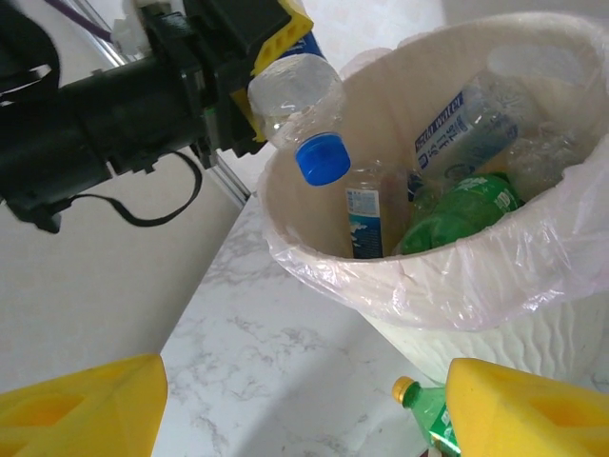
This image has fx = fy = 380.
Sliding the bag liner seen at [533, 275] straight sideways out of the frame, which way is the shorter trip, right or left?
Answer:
right
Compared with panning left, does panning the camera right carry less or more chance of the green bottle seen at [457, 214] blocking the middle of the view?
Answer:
more
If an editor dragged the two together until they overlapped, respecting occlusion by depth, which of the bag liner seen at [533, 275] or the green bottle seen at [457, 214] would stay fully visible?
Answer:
the bag liner
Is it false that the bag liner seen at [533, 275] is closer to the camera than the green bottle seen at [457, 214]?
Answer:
no
